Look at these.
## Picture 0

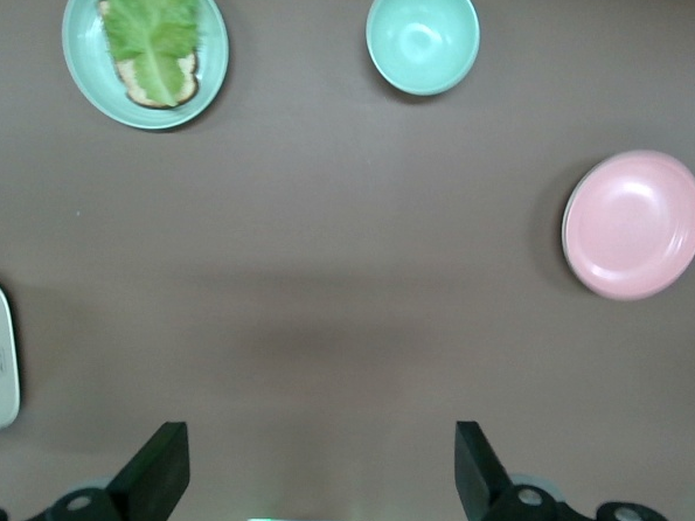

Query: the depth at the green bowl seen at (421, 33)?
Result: 572 mm
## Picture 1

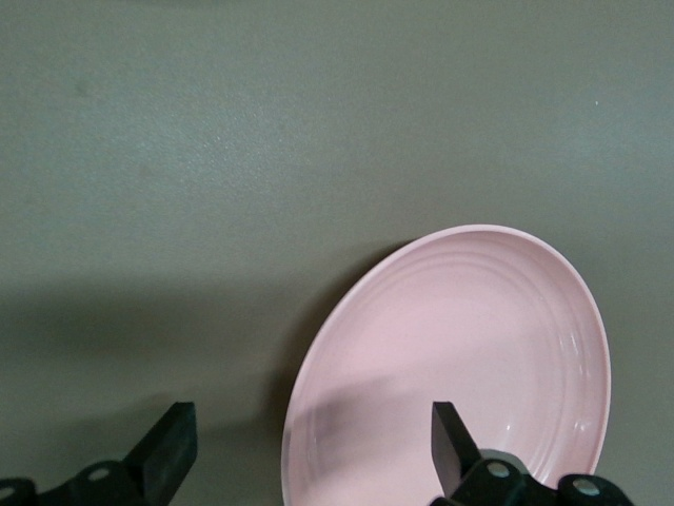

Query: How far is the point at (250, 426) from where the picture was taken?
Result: 184 mm
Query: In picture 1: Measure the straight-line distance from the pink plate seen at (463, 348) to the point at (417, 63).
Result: 152 mm
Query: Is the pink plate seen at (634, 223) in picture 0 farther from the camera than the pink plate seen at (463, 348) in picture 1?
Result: Yes
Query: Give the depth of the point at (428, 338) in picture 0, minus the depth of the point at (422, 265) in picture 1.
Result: 461 mm
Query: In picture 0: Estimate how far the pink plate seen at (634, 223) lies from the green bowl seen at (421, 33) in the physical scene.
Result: 396 mm
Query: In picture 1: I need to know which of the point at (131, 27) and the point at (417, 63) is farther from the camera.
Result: The point at (417, 63)
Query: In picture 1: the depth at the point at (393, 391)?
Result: 209 mm
